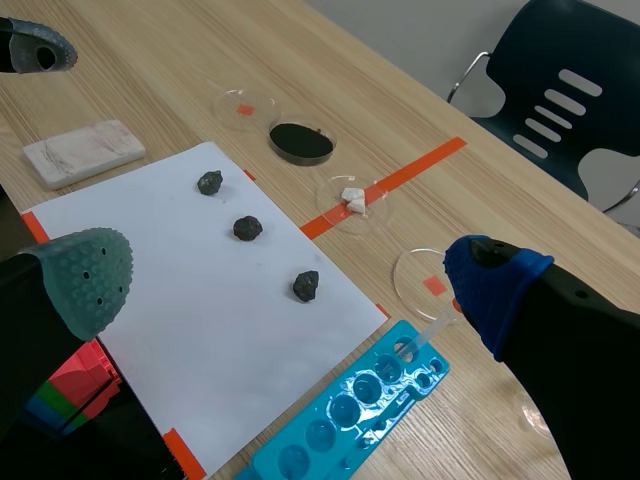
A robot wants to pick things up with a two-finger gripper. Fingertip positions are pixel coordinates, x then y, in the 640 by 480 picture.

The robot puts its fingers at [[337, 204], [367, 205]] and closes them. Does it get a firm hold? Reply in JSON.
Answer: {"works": true}

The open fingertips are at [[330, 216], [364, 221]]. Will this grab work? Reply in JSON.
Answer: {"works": false, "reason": "misses"}

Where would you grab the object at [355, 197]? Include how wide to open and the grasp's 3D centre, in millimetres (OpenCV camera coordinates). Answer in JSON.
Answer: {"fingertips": [[340, 221], [366, 185]], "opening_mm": 73, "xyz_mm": [33, -42, 462]}

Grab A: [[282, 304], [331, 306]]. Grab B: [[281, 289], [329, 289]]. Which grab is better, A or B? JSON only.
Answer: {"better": "B", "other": "slips"}

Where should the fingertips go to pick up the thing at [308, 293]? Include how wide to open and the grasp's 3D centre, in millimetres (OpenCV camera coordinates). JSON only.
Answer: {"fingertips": [[283, 281], [325, 295]], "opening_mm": 43, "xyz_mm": [-21, 49, 379]}

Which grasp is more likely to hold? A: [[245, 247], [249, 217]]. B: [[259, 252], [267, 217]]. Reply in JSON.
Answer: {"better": "A", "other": "slips"}

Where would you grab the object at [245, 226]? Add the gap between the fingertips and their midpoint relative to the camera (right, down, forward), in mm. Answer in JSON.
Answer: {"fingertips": [[225, 248], [268, 216]], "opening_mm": 61, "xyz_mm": [-81, -6, 403]}

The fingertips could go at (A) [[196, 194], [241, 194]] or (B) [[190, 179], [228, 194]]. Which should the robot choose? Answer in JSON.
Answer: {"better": "B", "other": "slips"}

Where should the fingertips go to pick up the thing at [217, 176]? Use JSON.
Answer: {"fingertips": [[186, 186], [232, 186]]}

